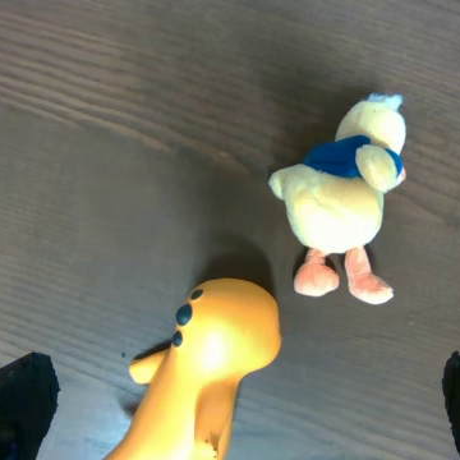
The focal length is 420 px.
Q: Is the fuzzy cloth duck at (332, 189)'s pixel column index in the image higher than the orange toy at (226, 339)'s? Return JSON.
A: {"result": "yes"}
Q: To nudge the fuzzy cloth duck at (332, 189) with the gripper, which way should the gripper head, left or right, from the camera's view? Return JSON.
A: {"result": "right"}
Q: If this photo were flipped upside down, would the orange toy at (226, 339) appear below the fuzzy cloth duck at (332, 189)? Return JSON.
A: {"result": "no"}
